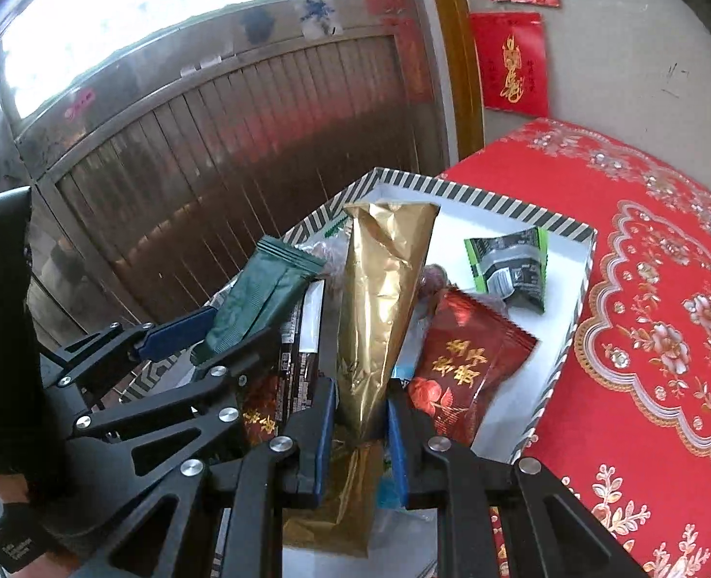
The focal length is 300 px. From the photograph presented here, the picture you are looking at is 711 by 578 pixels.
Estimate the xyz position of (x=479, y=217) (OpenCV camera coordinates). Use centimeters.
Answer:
(10.9, -6.4, 24.5)

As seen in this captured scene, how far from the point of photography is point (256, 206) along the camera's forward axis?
16.70 inches

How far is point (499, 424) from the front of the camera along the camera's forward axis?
13.7cm

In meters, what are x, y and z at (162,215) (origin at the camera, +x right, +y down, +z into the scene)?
(-0.256, -0.102, 0.329)

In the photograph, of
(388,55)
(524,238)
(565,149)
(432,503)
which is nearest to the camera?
(432,503)

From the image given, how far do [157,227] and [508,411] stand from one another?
42.7 cm

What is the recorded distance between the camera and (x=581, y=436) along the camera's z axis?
0.117 meters

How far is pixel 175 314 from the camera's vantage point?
396 millimetres

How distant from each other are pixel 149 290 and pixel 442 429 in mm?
414

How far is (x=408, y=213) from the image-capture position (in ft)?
0.408

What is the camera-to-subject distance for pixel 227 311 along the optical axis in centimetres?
16.6

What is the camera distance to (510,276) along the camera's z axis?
0.172 meters

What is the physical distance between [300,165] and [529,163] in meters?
0.340

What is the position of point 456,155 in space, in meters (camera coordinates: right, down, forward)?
(0.245, -0.331, 0.653)

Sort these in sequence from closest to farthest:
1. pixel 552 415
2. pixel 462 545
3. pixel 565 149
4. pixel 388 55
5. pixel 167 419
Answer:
1. pixel 462 545
2. pixel 167 419
3. pixel 552 415
4. pixel 565 149
5. pixel 388 55

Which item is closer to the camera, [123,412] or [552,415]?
[123,412]

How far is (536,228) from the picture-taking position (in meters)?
0.185

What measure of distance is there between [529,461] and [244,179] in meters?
0.441

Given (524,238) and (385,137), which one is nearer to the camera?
(524,238)

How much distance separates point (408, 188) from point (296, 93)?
0.259 metres

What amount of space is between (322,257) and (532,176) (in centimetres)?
29.9

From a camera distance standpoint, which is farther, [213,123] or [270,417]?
[213,123]

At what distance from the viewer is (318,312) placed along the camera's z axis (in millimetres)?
158
